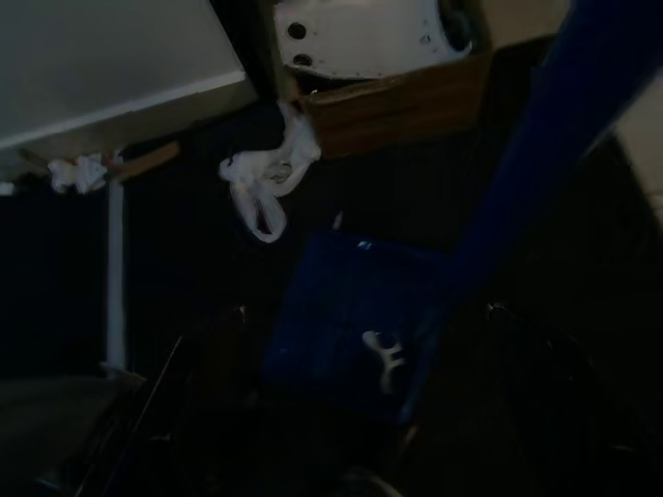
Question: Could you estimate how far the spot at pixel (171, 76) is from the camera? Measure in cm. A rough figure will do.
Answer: The camera is 70 cm from the spot at pixel (171, 76).

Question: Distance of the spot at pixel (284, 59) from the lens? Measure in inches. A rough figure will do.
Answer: Looks like 23 in.

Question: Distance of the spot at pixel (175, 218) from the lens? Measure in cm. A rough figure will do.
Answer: Approximately 75 cm.

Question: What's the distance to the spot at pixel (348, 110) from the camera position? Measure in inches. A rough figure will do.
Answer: Approximately 24 in.

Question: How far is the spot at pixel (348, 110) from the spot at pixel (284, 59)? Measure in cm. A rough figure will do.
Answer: About 11 cm, straight-line.

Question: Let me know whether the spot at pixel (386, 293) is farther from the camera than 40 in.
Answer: No.

